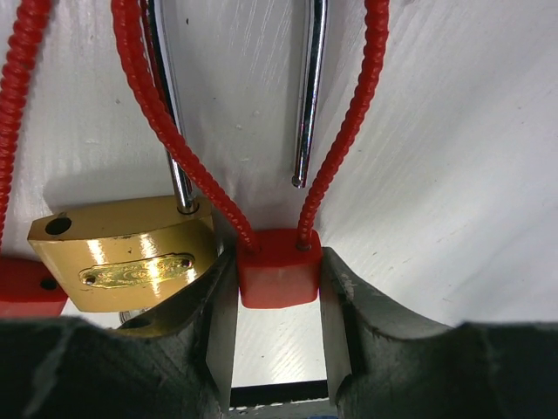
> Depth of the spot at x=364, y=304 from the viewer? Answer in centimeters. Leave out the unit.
8.4
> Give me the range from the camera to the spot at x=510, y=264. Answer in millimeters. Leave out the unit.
209
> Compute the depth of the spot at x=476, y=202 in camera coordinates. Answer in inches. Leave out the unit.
6.2
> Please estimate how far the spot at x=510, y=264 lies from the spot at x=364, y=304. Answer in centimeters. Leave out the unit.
17.4
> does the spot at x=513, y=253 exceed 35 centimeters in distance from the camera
No
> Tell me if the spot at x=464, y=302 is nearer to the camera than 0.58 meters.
Yes
